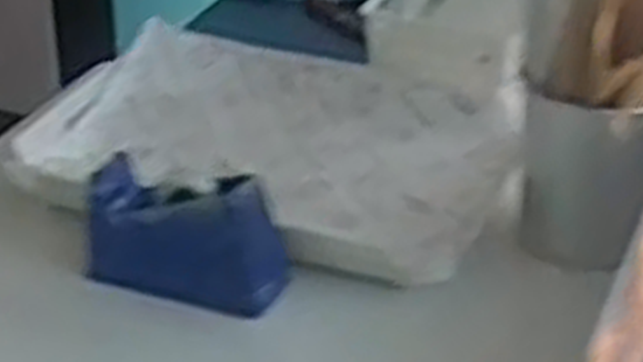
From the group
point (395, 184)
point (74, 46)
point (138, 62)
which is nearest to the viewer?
point (395, 184)

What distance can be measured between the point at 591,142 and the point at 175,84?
39.4 cm

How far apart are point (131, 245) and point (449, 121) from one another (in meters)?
0.339

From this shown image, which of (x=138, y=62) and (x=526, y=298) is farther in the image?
(x=138, y=62)

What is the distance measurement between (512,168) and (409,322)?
0.192m

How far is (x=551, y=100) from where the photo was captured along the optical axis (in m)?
1.000

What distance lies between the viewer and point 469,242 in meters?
1.029

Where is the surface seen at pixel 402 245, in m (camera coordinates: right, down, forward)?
(0.059, 0.047, 1.021)

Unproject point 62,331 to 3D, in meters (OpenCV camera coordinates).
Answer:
(-0.183, 0.106, 0.988)

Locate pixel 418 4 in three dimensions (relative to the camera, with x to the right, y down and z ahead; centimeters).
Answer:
(8.8, -16.0, 127.3)

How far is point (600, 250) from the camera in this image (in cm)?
104.4

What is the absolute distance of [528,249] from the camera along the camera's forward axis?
1.075m

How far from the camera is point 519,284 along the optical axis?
1.008m

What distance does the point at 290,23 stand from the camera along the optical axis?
1.418 meters

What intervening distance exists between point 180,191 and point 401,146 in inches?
10.23

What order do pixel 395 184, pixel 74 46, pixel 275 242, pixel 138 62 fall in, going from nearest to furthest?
pixel 275 242
pixel 395 184
pixel 138 62
pixel 74 46

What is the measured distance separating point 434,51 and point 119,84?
27.7 centimetres

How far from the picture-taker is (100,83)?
4.017ft

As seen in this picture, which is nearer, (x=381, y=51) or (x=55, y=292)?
(x=55, y=292)

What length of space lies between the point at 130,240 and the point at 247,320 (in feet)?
0.338

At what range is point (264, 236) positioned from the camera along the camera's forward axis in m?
0.978

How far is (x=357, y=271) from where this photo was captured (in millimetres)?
1005

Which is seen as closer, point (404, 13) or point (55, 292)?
point (55, 292)
